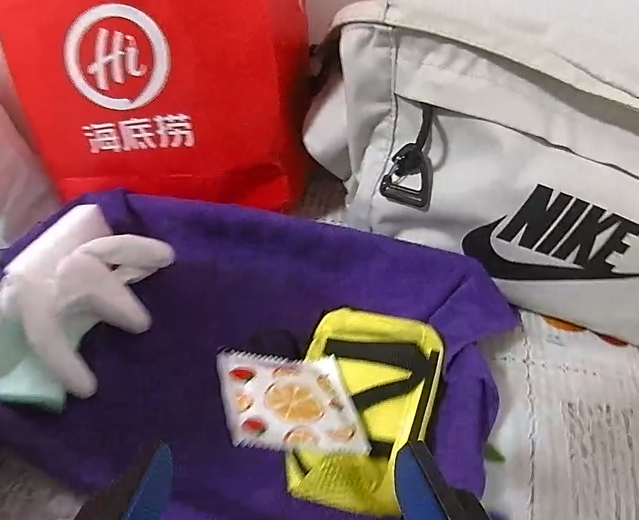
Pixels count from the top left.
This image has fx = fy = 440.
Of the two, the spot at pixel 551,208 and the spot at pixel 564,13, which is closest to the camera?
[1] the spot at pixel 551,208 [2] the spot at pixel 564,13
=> [1]
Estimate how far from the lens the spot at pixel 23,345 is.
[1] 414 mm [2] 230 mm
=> [2]
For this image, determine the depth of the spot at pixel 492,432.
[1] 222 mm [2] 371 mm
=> [1]
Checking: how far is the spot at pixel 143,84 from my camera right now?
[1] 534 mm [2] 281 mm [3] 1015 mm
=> [2]
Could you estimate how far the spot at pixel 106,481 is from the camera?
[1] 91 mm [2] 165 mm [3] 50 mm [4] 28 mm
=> [2]
